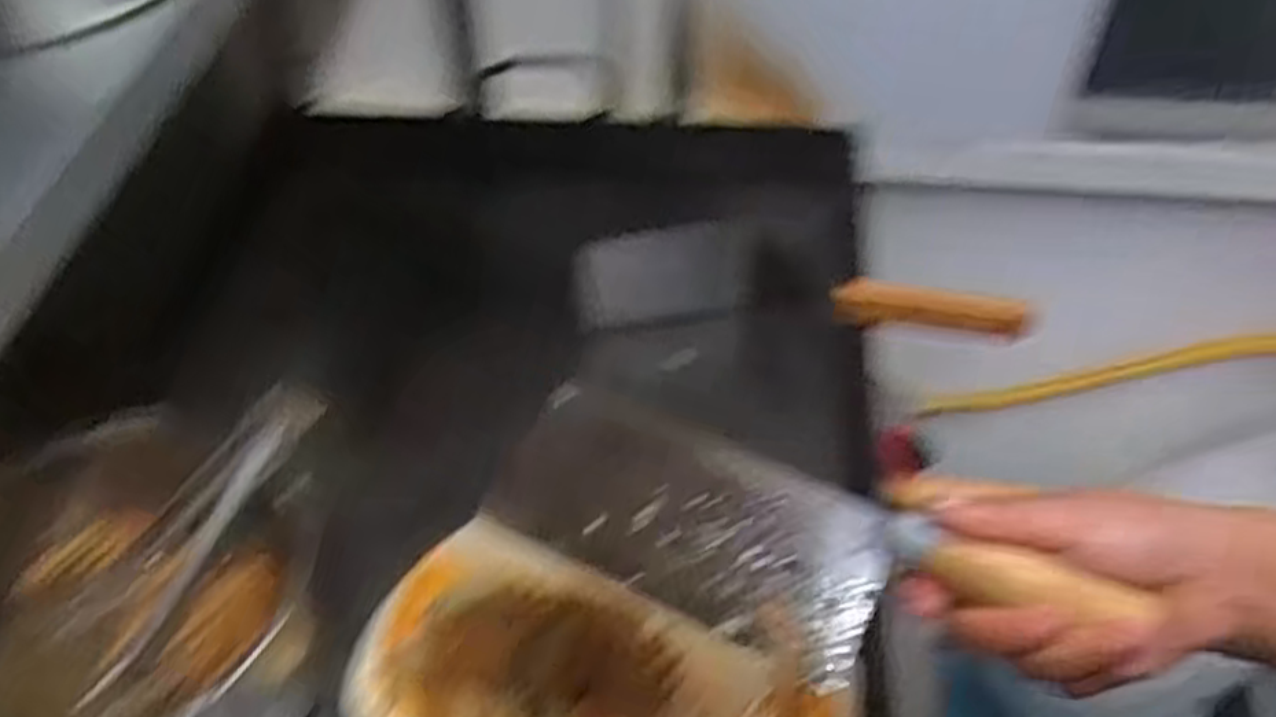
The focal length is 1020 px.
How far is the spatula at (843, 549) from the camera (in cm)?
40.4
